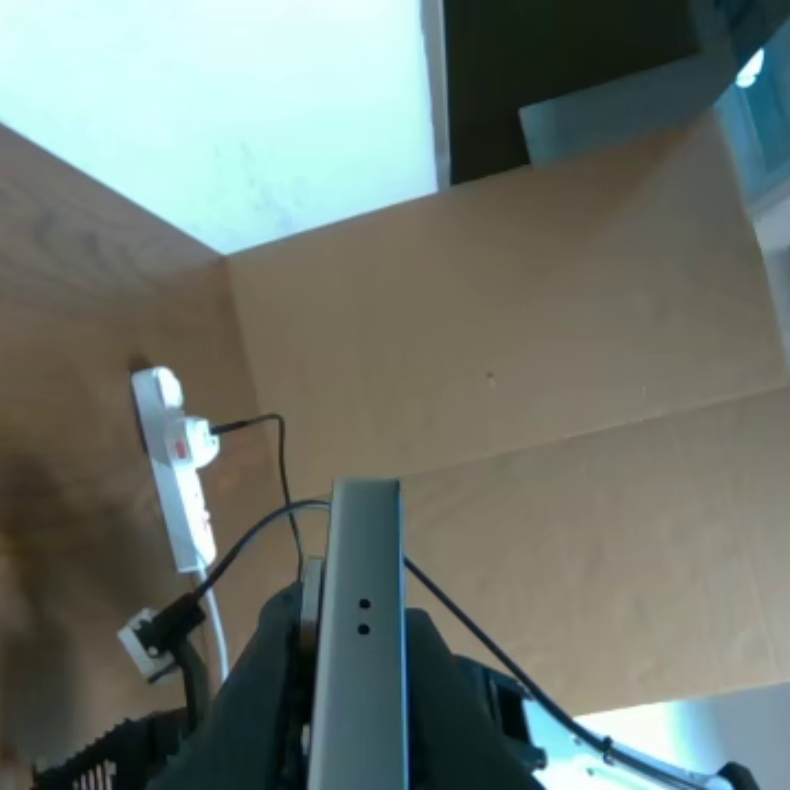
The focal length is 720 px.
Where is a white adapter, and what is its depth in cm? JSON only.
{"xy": [181, 442], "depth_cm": 69.8}
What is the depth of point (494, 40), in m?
0.892
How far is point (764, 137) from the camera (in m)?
2.909
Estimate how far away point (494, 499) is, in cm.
109.4
